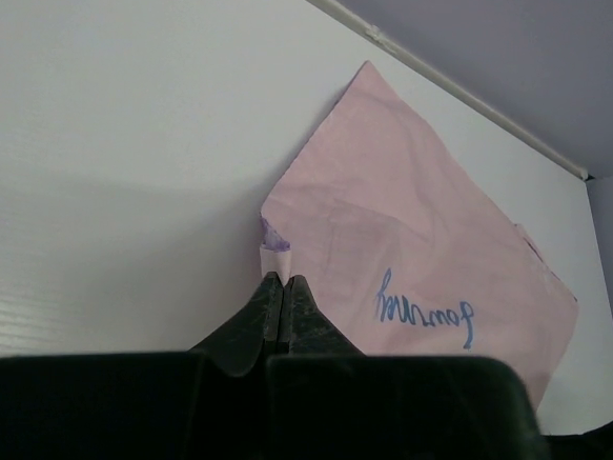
Question: How much depth separates the surface at (171, 97) from the surface at (324, 185)?
(a) 58 millimetres (b) 34 millimetres
Answer: (a)

Question: So how far away from us is the cloth at (416, 254) in this picture?
(a) 189 millimetres (b) 833 millimetres (c) 1750 millimetres (d) 396 millimetres
Answer: (d)

Question: Determine whether the surface at (388, 60) is located at a distance greater than 1000 millimetres from the camera.
(a) No (b) Yes
Answer: (a)

Question: Does the surface at (136, 98) lie beyond 200 millimetres of the camera?
(a) No (b) Yes
Answer: (b)

Question: What is the distance between the camera and the surface at (268, 98)?
(a) 243 millimetres (b) 351 millimetres
Answer: (b)

Question: distance from camera to the surface at (478, 61)?
(a) 524 millimetres (b) 290 millimetres
Answer: (a)

Question: How far away from the viewer does the surface at (289, 344) sit?
(a) 157 millimetres (b) 85 millimetres (c) 290 millimetres (d) 538 millimetres
Answer: (b)

Question: In three-dimensional space, how far apart are the cloth at (416, 254) and the surface at (388, 60)?
(a) 385 millimetres (b) 237 millimetres
Answer: (b)

